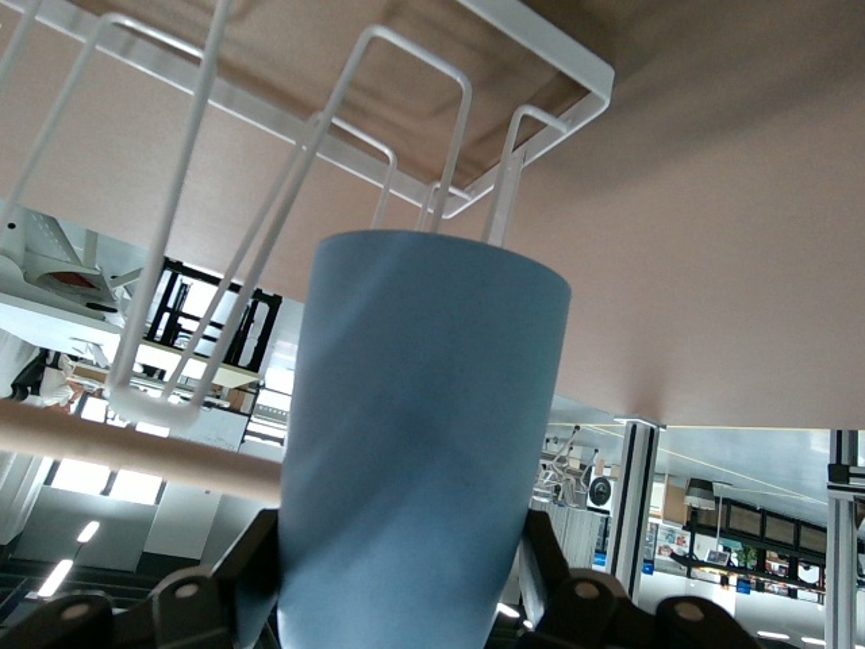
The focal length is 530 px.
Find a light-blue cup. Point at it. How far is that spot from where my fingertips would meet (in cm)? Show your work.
Where the fingertips would meet: pixel (403, 528), depth ≈ 16.4 cm
Light-blue cup: pixel (418, 446), depth ≈ 11.7 cm
Ahead = object depth - fingertip depth = 11.7 - 16.4 = -4.7 cm
Right of the fingertips ≈ 0.6 cm
Down from the fingertips ≈ -3.6 cm
Distance = sqrt(ahead^2 + right^2 + down^2) = sqrt((-4.7)^2 + 0.6^2 + (-3.6)^2) = 6.0 cm
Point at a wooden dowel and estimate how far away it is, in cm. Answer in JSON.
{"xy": [134, 454], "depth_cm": 15.4}
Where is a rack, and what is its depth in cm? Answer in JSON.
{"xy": [534, 38], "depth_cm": 17.2}
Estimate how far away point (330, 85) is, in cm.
23.1
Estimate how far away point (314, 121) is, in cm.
24.7
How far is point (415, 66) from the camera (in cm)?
20.7
